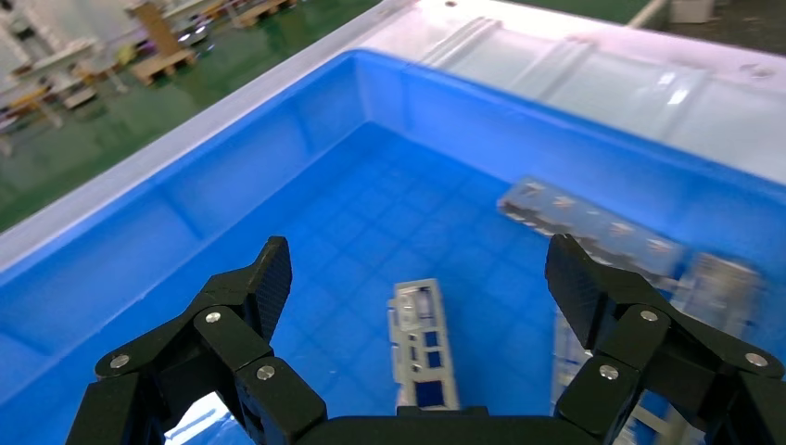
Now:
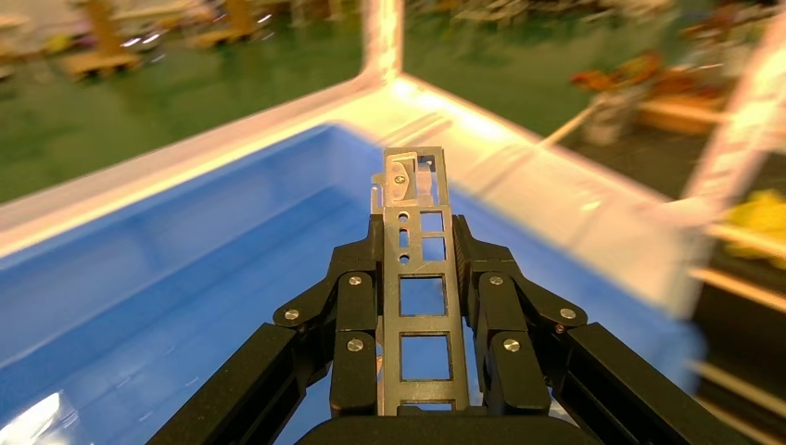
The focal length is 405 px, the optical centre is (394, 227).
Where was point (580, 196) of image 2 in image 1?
[669, 78]
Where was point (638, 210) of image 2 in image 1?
[753, 82]
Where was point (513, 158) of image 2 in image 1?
[579, 51]
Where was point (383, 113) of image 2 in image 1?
[416, 34]
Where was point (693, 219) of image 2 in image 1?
out of view
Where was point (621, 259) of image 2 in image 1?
[736, 144]
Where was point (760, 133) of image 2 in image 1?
out of view
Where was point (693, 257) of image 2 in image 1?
out of view
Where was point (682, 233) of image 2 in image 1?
out of view
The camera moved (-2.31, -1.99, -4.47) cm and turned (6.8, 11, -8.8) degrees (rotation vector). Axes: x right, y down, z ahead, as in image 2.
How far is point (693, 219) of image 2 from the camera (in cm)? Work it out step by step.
In image 1: out of view, so can't triangulate
Depth by eye ≈ 43.2 cm
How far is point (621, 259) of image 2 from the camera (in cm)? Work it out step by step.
In image 1: (736, 144)
Lens distortion: small
With the camera's turn undone = (736, 144) rotated by (-6.8, -11, 8.8) degrees = (622, 241)
Parallax in y = 241 − 259 = -18 px
Pixels from centre = 241 − 227 = 14 px
Depth = (focal length × move down − pixels from centre × move ahead) ÷ parallax = (405 × (-1.99) − 14 × (-4.47)) ÷ (-18) = (-805.95 − (-62.58)) ÷ (-18) = -743.37 ÷ (-18) = 41.3 cm
